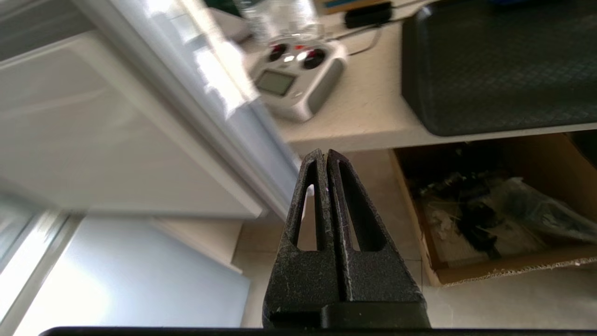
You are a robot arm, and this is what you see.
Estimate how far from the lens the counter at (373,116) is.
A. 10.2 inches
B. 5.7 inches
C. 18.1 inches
C

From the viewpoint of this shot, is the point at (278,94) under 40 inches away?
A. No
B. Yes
B

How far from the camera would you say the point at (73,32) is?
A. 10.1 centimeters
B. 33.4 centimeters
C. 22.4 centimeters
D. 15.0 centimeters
C

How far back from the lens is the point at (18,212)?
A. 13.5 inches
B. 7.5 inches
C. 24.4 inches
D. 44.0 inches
C

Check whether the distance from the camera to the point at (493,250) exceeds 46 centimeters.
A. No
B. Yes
B

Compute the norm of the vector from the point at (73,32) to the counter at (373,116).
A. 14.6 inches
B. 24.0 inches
A

